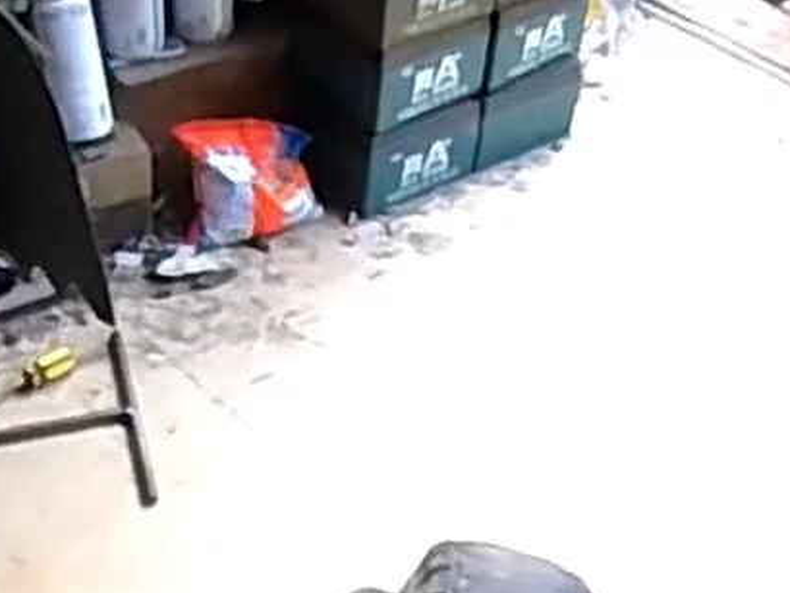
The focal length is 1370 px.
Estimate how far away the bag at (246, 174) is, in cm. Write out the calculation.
Endpoints: (171, 135), (307, 136)
Actual size ≈ 13.6 cm
Size in the image = √((307 - 171)² + (136 - 135)²) = 136 px
Depth = focal length · actual size / size in the image = 1370 · 13.6 / 136 = 137.0 cm
